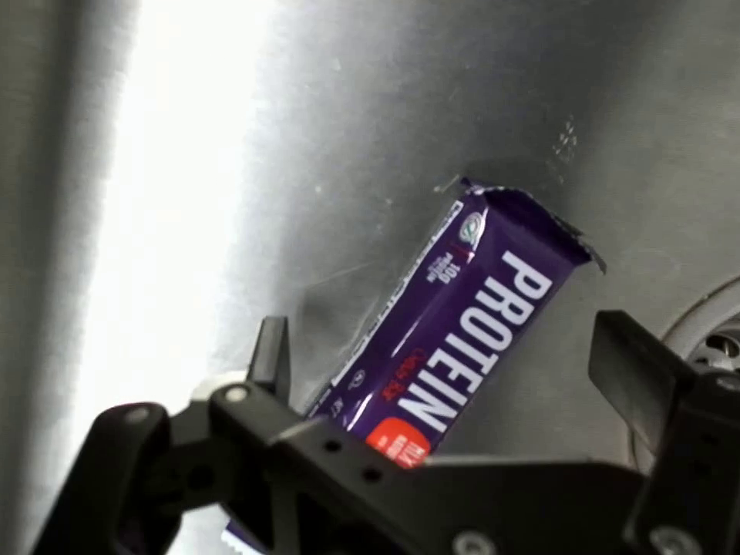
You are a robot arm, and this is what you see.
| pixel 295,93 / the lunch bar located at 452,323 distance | 8.4 centimetres |
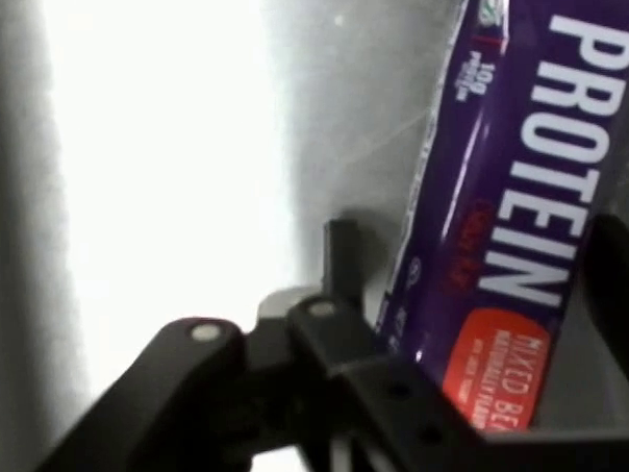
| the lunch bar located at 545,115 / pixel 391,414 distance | 6.9 centimetres |
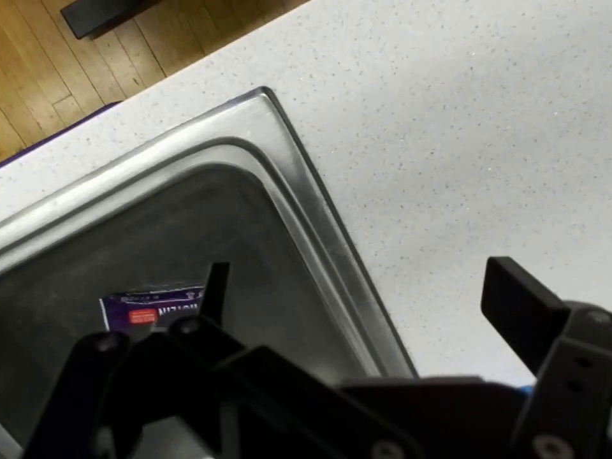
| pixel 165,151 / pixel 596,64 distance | 40.4 centimetres |
